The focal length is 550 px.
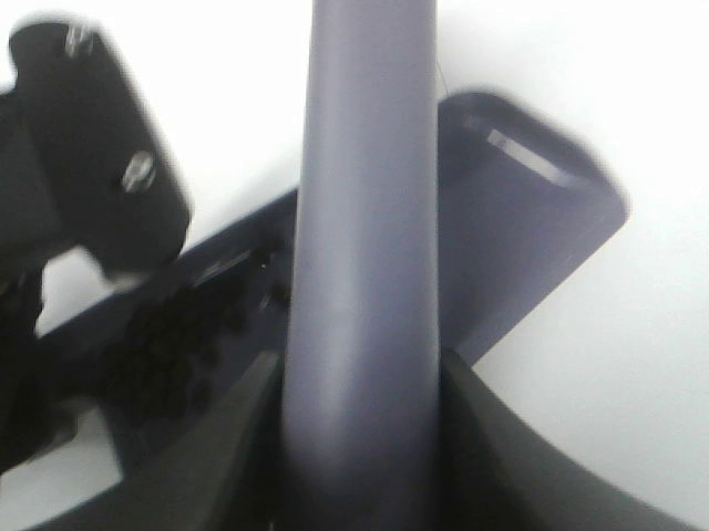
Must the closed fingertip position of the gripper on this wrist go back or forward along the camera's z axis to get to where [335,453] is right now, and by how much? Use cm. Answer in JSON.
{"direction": "back", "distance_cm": 3.0}

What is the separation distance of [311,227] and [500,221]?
15.3cm

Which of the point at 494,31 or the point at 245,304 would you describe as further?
the point at 494,31

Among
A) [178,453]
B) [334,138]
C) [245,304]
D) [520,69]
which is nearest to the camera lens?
[178,453]

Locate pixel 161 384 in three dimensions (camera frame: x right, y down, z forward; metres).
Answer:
(-0.079, 0.056, 0.227)

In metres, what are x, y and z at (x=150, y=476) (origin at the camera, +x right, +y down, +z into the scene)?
(-0.026, 0.030, 0.072)

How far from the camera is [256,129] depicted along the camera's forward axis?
0.882ft

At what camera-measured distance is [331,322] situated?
3.70 inches

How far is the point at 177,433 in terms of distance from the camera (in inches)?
8.62

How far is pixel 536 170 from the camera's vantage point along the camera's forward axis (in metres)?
0.241

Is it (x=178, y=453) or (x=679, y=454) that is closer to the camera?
(x=178, y=453)

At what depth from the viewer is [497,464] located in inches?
2.98

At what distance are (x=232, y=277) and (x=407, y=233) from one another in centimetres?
15.7

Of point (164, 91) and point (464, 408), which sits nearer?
point (464, 408)

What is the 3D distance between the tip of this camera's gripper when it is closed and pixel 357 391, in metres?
0.030

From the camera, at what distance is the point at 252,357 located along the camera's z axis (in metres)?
0.227

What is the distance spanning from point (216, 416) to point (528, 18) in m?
0.249

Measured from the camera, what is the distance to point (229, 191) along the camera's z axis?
0.258 meters

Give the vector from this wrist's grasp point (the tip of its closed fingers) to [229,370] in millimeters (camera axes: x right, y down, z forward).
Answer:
(-51, 19, 106)

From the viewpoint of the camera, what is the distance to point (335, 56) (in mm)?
102

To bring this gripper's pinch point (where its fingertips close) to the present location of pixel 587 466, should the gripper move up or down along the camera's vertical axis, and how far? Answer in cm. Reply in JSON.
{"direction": "down", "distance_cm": 4.8}

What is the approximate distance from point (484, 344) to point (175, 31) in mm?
225

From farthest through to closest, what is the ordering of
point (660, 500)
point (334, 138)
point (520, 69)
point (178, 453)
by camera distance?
point (520, 69) > point (660, 500) > point (334, 138) > point (178, 453)

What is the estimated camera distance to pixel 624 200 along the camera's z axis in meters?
0.232

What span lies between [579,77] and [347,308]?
0.210m

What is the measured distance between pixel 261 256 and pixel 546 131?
0.137 metres

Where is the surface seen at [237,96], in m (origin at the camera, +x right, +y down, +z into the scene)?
(-0.058, -0.075, 0.277)
